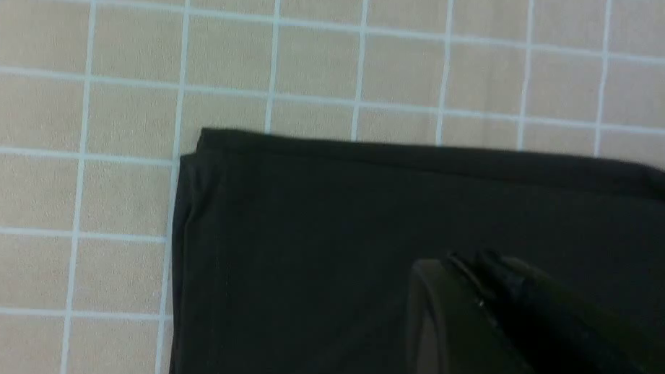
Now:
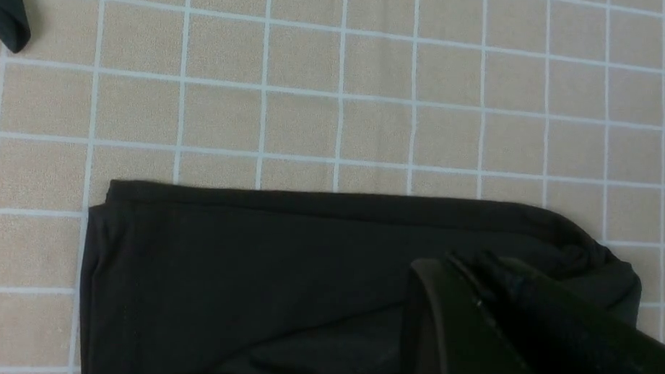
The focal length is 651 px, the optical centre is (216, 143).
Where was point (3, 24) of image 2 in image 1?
out of view
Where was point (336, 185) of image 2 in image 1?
[438, 137]
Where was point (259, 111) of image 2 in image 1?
[358, 55]
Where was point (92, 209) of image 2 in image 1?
[183, 158]
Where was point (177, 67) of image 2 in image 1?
[270, 7]
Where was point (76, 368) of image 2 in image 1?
[168, 316]
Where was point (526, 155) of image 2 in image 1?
[652, 104]
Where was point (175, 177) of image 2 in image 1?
[267, 126]
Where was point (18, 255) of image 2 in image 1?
[111, 201]
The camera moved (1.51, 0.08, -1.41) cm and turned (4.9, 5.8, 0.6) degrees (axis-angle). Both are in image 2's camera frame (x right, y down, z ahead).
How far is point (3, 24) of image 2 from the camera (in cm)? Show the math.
Same point in image 1: out of view, so can't triangulate
Depth ~ 32.8 cm
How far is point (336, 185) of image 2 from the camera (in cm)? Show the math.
Same point in image 1: (438, 137)
Lens distortion: small
With the camera's turn undone = (438, 137) rotated by (-4.9, -5.8, -0.6) degrees = (367, 190)
Disparity in x = 367 - 336 = 31 px
Pixels from centre = 367 - 216 = 151 px
Depth = (focal length * move right - pixels from centre * move ahead) / disparity = (651 * 1.51 - 151 * (-1.41)) / 31 = (983.01 - (-212.91)) / 31 = 1195.92 / 31 = 38.6 cm
